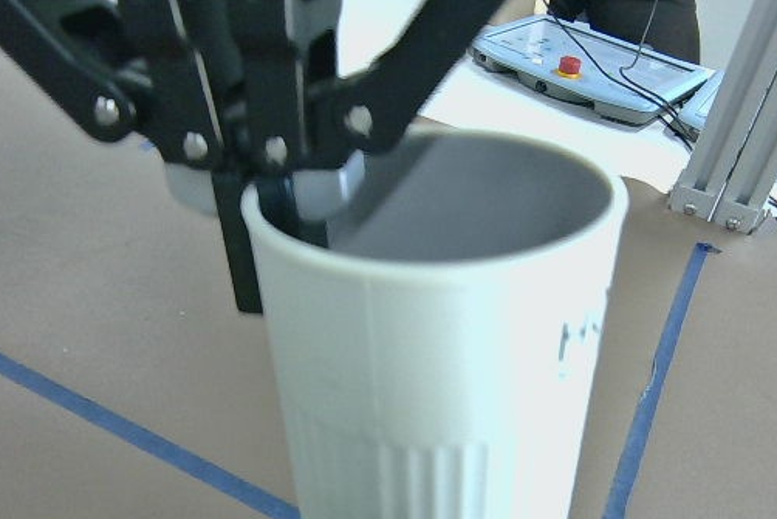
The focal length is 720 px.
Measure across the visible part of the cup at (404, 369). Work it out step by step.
Physical size ≈ 7.3 cm
Opposite edges: (279, 393), (601, 332)
Apparent size = √((601 − 279)² + (393 − 332)²) = 328 px
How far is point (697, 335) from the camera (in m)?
0.451
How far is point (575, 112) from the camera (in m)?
0.943
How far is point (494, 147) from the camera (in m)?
0.173
